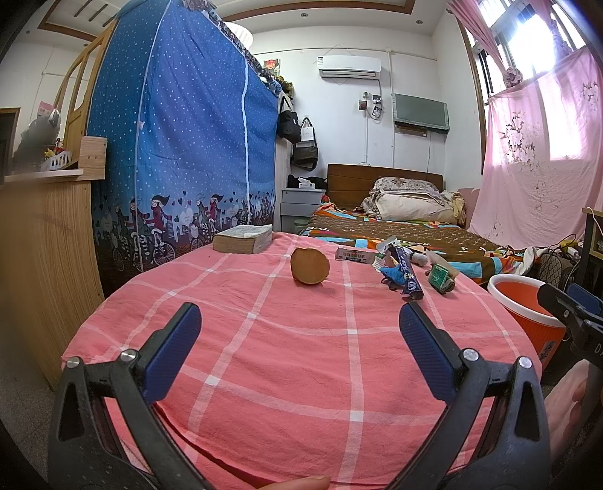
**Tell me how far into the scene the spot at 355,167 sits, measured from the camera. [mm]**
I'd estimate 2557 mm.

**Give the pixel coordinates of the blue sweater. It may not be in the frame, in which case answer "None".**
None

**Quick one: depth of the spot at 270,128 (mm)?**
About 1749 mm.

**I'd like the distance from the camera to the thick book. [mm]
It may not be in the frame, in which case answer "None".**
433 mm from the camera.

